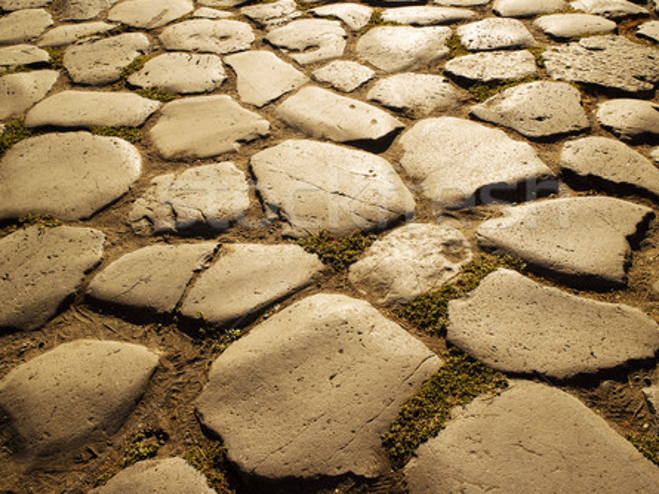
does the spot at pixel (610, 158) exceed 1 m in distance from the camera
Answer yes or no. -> Yes
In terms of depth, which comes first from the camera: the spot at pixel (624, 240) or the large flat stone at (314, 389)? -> large flat stone at (314, 389)
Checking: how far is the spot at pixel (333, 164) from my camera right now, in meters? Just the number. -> 1.89
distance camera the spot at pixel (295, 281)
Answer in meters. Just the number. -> 1.54
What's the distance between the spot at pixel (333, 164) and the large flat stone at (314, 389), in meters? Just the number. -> 0.78
